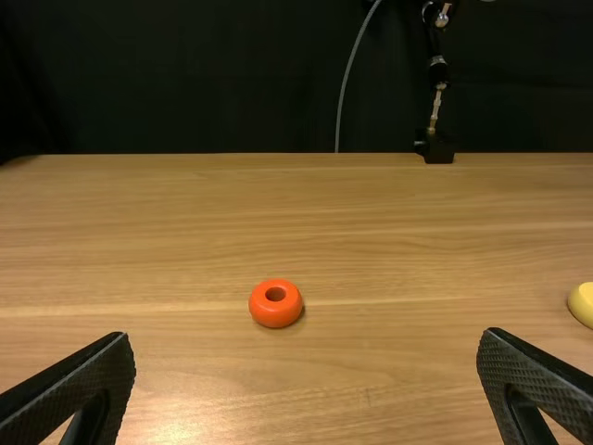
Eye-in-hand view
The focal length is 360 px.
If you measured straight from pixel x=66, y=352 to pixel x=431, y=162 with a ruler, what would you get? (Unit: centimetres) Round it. 54 centimetres.
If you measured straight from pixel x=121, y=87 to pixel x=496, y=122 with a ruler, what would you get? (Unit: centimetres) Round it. 71 centimetres.
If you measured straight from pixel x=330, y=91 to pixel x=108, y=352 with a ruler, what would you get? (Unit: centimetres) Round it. 65 centimetres.
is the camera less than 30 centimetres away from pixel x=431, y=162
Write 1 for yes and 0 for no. 0
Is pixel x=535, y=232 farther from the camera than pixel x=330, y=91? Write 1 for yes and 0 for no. 0
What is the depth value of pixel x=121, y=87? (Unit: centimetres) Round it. 63 centimetres.
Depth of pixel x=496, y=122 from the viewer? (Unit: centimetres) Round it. 72 centimetres.
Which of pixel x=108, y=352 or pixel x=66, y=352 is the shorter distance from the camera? Pixel x=108, y=352.
